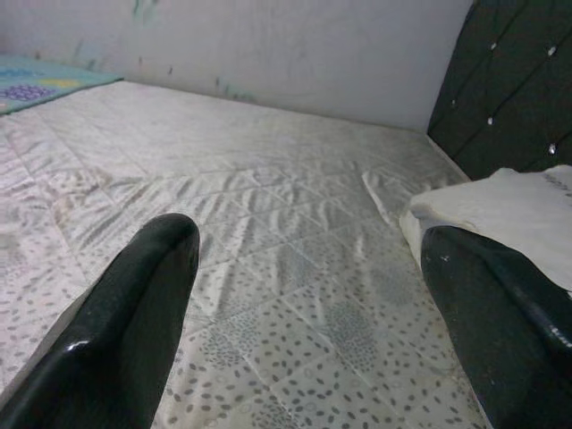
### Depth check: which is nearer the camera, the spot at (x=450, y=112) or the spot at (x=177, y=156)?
The spot at (x=177, y=156).

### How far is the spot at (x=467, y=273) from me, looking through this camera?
7.9 centimetres.

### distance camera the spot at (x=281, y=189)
75.4 centimetres.

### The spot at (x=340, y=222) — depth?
67.5 centimetres.

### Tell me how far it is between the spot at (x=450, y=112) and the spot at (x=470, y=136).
18.3 centimetres.

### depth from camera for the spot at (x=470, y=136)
102.1 centimetres.

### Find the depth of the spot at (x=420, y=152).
113.6 centimetres.

